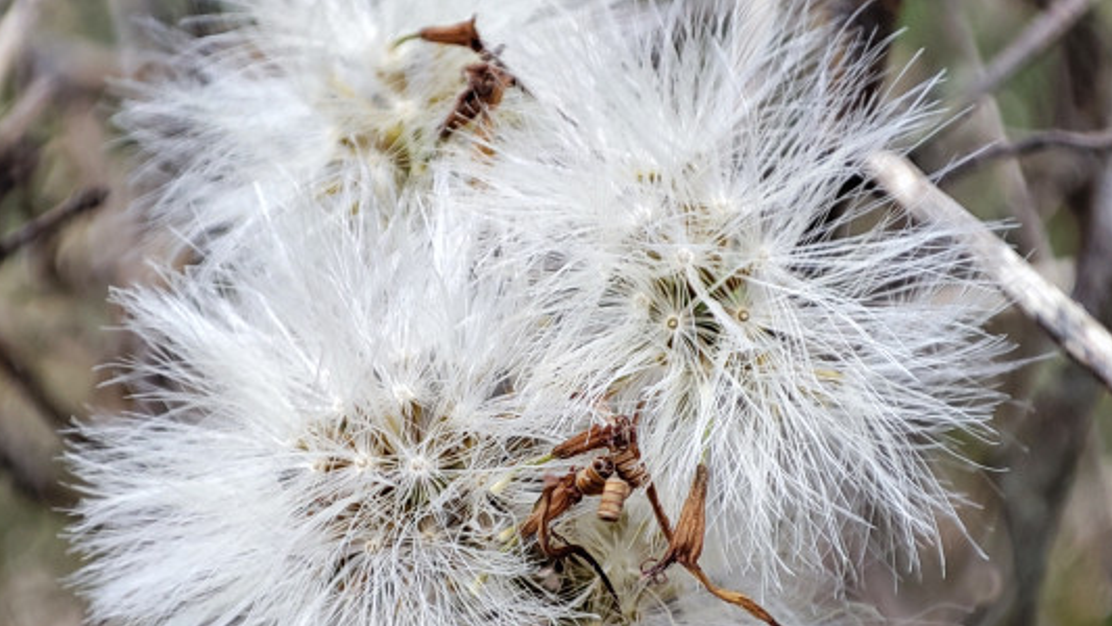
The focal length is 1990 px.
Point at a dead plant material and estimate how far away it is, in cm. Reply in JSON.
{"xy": [616, 495], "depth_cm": 6.3}
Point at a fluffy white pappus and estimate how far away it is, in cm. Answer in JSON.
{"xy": [743, 276], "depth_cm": 6.9}
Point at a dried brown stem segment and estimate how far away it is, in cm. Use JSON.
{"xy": [693, 547], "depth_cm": 6.4}
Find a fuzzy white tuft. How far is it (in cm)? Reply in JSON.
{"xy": [313, 499], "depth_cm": 6.9}
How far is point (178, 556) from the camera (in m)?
0.071
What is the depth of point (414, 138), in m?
0.075
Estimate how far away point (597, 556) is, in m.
0.069
